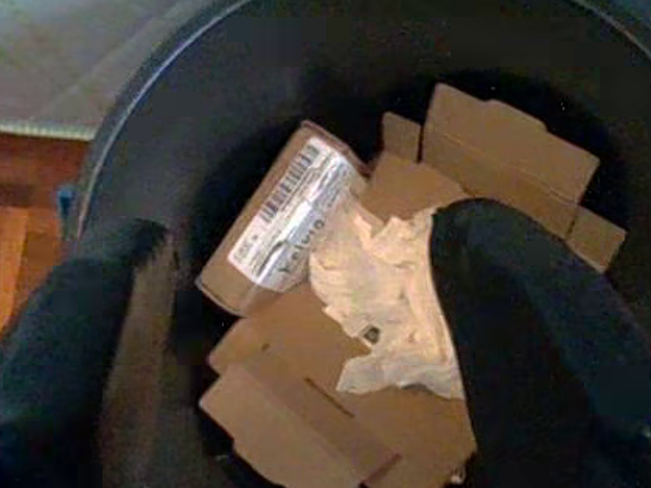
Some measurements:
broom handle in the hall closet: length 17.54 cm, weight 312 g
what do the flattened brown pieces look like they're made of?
thin brown cardboard
Length of the straight line joining the crumpled white paper near (x=381, y=296) and the labelled box near (x=280, y=216), in millimeters?
77 mm
Do you think the crumpled white paper near (x=381, y=296) or the point at (x=11, y=128) is closer to the camera?
The crumpled white paper near (x=381, y=296)
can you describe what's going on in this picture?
it's a view down into a dark round bin with some brown boxes, one with a barcode label, and a crumpled pale tissue or paper inside. two dark gripper fingers reach in from the sides. a bit of reddish-brown floor and something pale show at the left.
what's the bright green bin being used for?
the bin is actually black rather than green, and it seems to be holding rubbish.
What's the distance from my viewpoint to the labelled box near (x=280, y=216), in millimeters?
382 mm
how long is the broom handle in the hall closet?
the broom handle is 17.54 cm long.
